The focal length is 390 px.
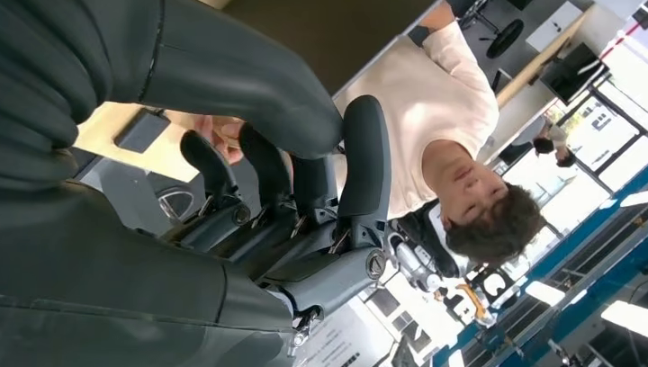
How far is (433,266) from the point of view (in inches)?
83.52

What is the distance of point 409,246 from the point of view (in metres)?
2.160

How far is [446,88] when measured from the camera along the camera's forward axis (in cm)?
86.8

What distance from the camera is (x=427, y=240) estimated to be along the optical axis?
7.113 feet

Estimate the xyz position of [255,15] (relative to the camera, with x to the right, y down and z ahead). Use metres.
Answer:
(-0.085, -0.210, 0.488)

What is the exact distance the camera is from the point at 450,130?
2.879 feet

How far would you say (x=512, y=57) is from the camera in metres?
2.831

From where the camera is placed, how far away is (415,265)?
211.3cm

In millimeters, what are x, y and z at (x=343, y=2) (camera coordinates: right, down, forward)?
(22, -203, 431)

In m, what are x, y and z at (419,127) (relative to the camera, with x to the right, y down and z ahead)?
(0.221, -0.129, 0.880)

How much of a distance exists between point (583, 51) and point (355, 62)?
327.8 centimetres

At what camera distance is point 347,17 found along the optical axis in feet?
1.374

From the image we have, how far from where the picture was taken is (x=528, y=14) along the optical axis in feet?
9.300
